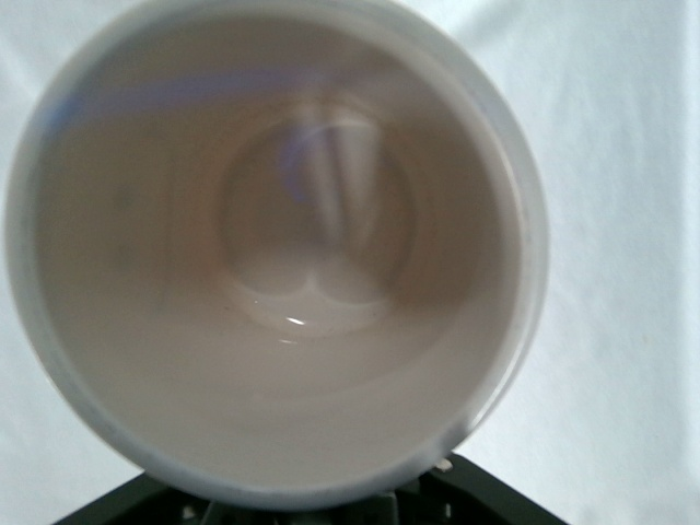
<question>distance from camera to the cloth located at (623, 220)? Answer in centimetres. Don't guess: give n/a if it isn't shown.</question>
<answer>27.2 centimeters</answer>
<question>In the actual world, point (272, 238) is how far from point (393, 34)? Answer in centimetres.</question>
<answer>7.6 centimeters</answer>
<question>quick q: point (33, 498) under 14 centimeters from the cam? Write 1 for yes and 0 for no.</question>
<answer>0</answer>
